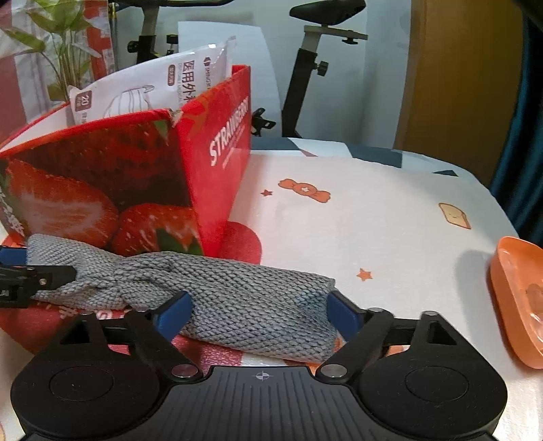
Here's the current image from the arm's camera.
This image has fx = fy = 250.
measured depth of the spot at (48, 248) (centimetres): 16.8
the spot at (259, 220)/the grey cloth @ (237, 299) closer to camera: grey cloth @ (237, 299)
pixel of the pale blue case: No pale blue case in view.
